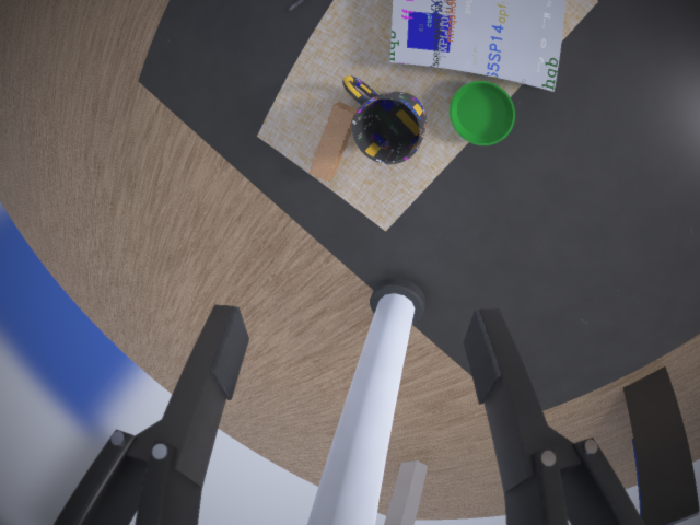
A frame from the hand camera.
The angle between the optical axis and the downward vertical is 40 degrees.
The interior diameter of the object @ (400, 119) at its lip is 6.5 cm.
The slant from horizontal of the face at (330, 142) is 0 degrees.
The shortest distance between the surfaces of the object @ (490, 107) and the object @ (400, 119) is 2.6 cm.
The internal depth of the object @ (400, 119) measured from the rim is 7.5 cm.
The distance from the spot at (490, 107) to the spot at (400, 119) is 10.8 cm.
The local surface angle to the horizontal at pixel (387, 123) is 0 degrees.
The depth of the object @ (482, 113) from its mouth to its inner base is 1.3 cm.
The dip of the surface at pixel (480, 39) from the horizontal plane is 0 degrees.
